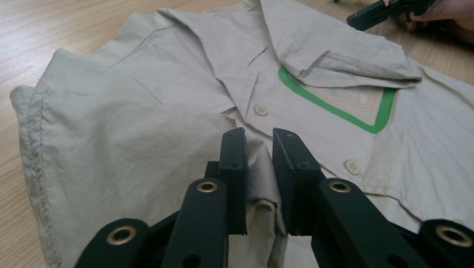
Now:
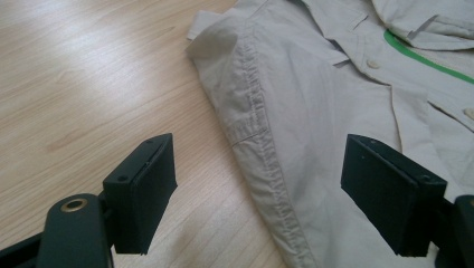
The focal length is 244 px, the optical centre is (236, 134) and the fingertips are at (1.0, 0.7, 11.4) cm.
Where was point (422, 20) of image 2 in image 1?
[314, 56]
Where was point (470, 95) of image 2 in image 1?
[353, 142]
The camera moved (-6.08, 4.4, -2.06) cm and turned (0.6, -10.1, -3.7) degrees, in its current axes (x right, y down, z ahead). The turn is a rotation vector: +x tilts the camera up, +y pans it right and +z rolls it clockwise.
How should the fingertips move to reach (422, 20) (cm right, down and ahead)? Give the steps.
Same point in image 1: (314, 56)
Lens distortion: small
Without the rotation = (314, 56) rotated by (-0.6, 10.1, 3.7) degrees = (370, 60)
Disparity in x = 370 - 422 = -52 px
Pixels from centre = 370 - 236 = 134 px
Depth = (focal length * move right - pixels from centre * move ahead) / disparity = (244 * (-6.08) - 134 * (-2.06)) / (-52) = (-1483.52 - (-276.04)) / (-52) = -1207.48 / (-52) = 23.2 cm
Right of the camera: about 17.9 cm
Down from the camera: about -10.9 cm
Offset = (right, down, depth) - fingertips = (17.9, -10.9, 23.2) - (1.0, 0.7, 11.4) = (16.9, -11.6, 11.8) cm
Between the fingers? no
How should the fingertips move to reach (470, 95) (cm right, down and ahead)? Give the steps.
Same point in image 1: (353, 142)
Lens distortion: small
Without the rotation = (353, 142) rotated by (-0.6, 10.1, 3.7) degrees = (411, 155)
Disparity in y = 155 - 95 = 60 px
Pixels from centre = 155 - 134 = 21 px
Depth = (focal length * move down - pixels from centre * move ahead) / disparity = (244 * 4.4 - 21 * (-2.06)) / 60 = (1073.6 - (-43.26)) / 60 = 1116.86 / 60 = 18.6 cm
Right of the camera: about 18.0 cm
Down from the camera: about -3.0 cm
Offset = (right, down, depth) - fingertips = (18.0, -3.0, 18.6) - (1.0, 0.7, 11.4) = (17.0, -3.7, 7.2) cm
Between the fingers? no
